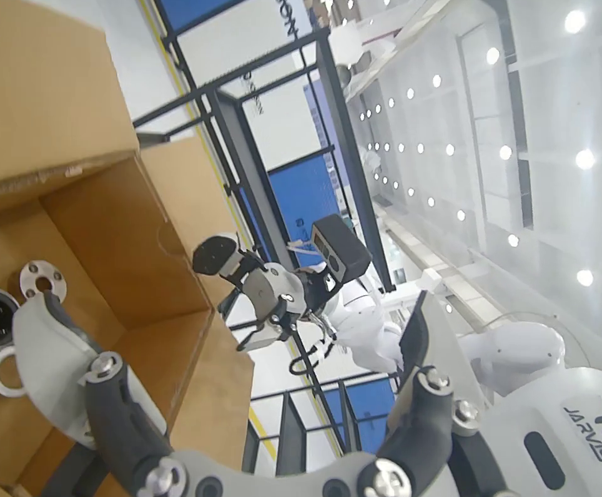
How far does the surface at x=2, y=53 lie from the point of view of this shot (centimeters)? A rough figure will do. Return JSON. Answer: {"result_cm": 17}
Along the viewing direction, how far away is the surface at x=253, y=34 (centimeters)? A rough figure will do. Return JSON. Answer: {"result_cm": 262}
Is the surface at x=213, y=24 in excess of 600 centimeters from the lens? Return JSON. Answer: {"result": false}
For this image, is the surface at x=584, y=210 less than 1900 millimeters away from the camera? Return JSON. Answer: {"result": false}
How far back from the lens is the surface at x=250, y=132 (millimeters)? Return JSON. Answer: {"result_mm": 1209}
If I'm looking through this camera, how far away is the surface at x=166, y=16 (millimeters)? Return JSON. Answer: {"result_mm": 2528}
